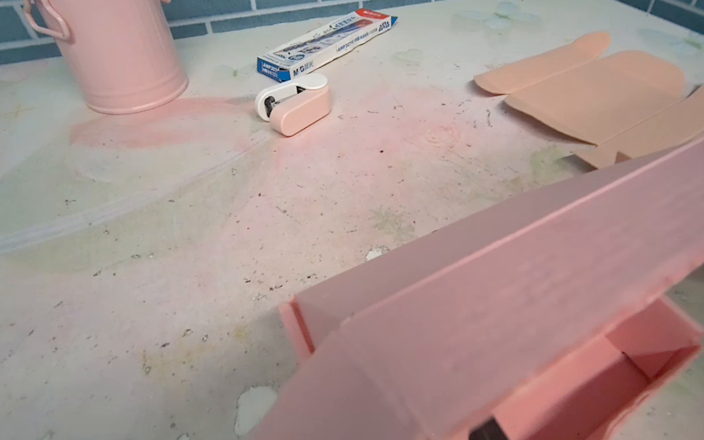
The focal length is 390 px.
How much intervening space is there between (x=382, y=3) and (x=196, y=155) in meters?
0.413

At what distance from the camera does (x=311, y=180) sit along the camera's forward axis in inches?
12.09

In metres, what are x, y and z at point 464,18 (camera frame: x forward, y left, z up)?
(0.529, -0.161, 0.267)

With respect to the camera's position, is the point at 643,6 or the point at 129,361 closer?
the point at 129,361

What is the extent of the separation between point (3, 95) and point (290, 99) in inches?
12.02

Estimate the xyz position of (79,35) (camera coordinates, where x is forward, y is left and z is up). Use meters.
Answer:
(0.340, 0.222, 0.143)

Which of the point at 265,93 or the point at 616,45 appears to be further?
the point at 616,45

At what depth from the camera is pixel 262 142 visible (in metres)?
0.344

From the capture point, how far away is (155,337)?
0.226m

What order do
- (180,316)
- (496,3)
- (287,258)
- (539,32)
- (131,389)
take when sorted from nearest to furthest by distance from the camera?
(131,389) < (180,316) < (287,258) < (539,32) < (496,3)

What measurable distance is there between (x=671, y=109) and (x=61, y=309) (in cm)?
50.9

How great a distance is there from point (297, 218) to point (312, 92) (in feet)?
0.414

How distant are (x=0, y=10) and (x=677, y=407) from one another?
69.7cm

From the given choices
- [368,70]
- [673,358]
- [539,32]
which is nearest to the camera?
[673,358]

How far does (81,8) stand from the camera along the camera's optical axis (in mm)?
326

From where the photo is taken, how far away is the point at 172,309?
0.779 ft

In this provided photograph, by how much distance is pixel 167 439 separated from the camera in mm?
191

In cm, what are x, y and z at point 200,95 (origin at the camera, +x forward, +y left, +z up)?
(40.6, 15.1, 11.8)

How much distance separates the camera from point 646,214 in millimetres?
79

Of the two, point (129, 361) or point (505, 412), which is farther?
point (129, 361)

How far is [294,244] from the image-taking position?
264mm

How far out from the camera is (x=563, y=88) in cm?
38.2

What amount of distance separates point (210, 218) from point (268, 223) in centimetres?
4.2
